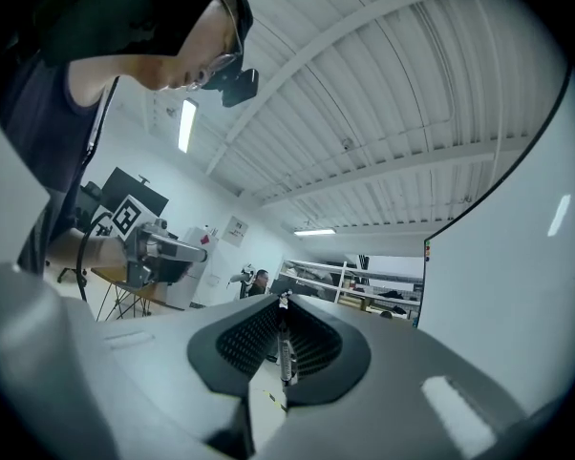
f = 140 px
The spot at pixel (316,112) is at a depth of 4.1 ft.
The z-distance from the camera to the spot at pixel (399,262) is 13.2 ft.
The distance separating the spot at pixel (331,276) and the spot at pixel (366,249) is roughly 6.4 ft.
